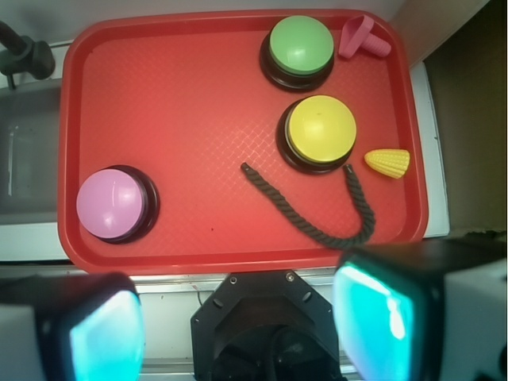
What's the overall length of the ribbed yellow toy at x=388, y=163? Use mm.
45 millimetres.
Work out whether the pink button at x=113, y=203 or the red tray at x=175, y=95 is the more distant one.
The red tray.
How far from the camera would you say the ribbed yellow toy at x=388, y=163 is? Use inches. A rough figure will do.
11 inches.
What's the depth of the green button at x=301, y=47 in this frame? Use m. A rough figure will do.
0.28 metres.
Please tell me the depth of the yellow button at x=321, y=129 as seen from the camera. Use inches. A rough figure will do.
11 inches.
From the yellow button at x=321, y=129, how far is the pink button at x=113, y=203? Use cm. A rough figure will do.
22 centimetres.
